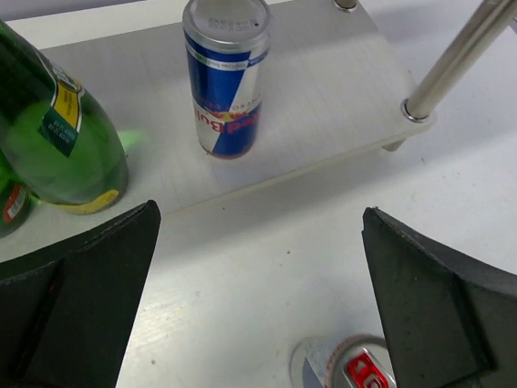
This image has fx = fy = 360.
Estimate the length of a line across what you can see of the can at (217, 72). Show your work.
Real size ≈ 4.5 cm
Endpoints: (189, 72), (259, 72)
Size in the image = 259 - 189 = 70 px
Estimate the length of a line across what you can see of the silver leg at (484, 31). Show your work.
Real size ≈ 2.3 cm
Endpoints: (470, 19), (493, 39)
Size in the image = sqrt((493 - 470)^2 + (39 - 19)^2) = 30 px
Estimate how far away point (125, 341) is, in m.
0.119
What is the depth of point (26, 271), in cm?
7.8
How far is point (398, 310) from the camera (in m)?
0.107
